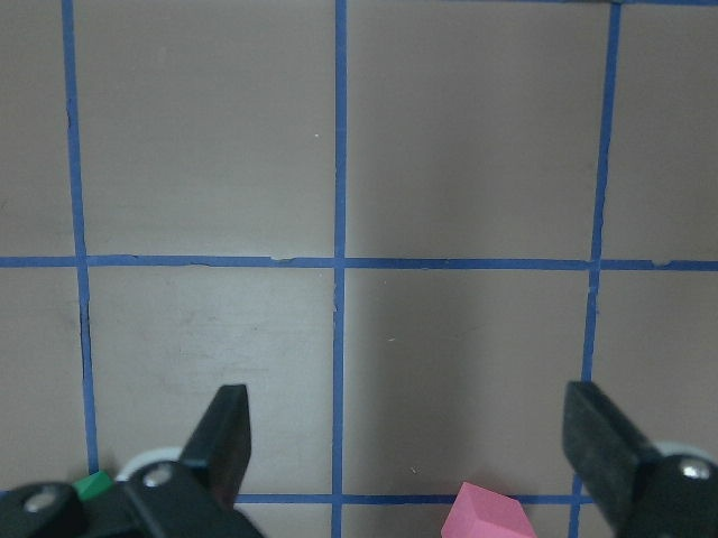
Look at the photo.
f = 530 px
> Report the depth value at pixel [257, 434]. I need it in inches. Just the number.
20.1
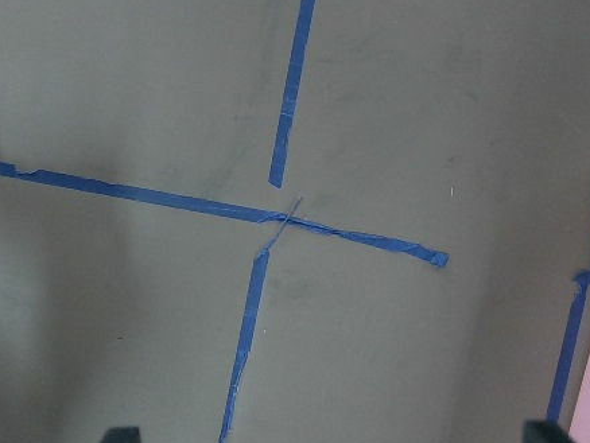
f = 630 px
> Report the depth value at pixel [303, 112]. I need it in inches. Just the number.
17.8
